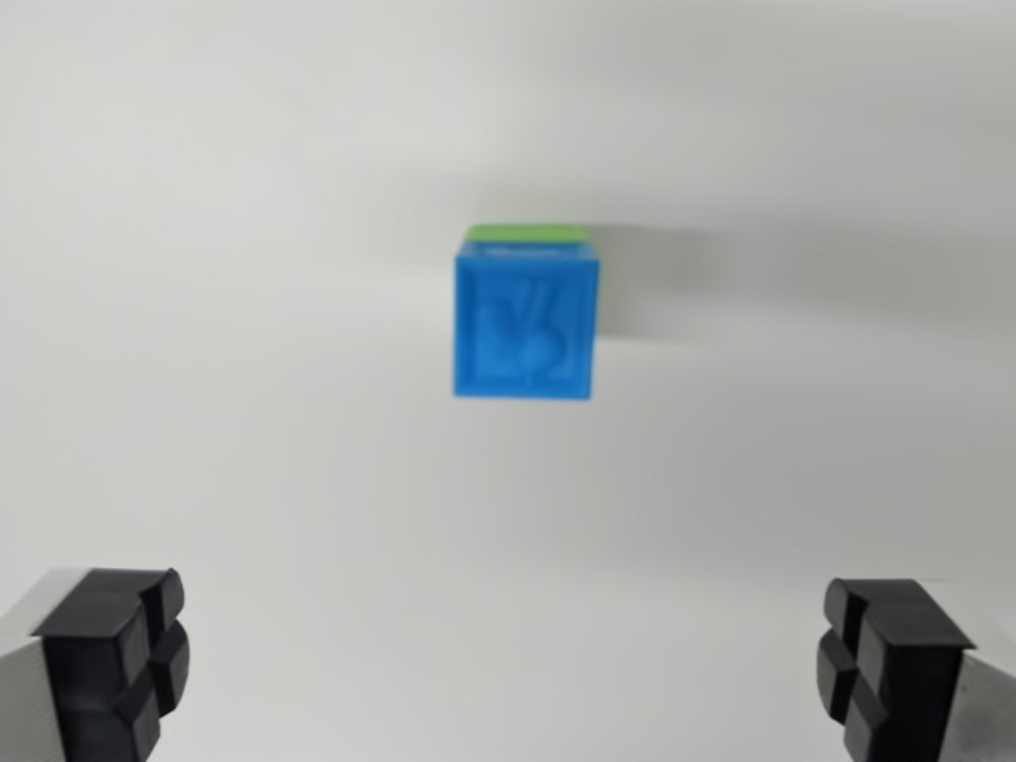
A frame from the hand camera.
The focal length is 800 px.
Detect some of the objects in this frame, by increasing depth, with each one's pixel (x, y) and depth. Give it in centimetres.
- blue block: [526, 311], 30.0 cm
- green block: [486, 232], 36.6 cm

